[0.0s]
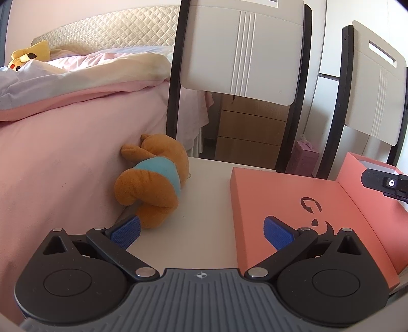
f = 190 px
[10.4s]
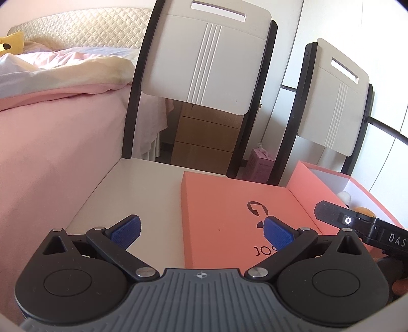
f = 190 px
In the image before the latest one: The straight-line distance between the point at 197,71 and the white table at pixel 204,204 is 31 centimetres.
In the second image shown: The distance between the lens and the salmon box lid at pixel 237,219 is 34 centimetres.
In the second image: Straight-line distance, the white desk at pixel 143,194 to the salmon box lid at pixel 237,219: 20 centimetres.
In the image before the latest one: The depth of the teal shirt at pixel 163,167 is 28 centimetres.
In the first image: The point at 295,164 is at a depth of 116 centimetres.
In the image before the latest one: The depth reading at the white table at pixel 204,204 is 36 centimetres.
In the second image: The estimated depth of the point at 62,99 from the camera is 29 centimetres.
